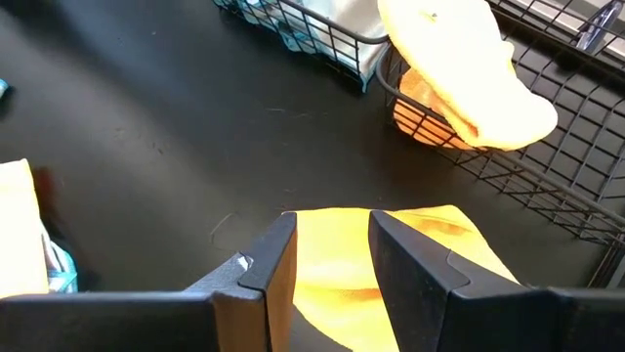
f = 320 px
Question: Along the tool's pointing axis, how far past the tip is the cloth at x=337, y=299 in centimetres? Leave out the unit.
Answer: 15.4

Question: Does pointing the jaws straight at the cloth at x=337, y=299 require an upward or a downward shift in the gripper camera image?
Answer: down

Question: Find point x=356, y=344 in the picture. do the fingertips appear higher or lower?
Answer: higher

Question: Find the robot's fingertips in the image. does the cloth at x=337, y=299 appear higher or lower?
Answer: lower

